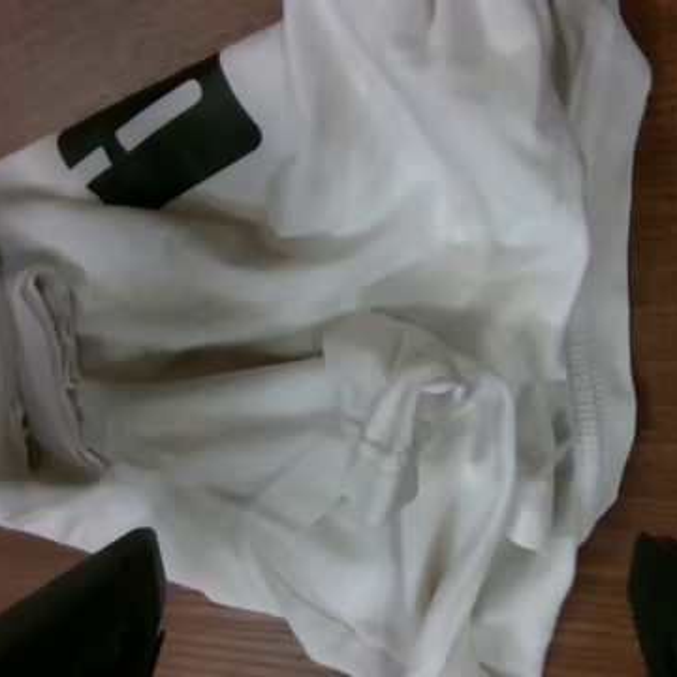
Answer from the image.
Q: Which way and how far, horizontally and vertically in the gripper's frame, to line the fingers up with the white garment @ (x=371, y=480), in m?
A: 0.013 to the left, 0.056 down
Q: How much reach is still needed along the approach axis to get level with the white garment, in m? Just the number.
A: 0.092
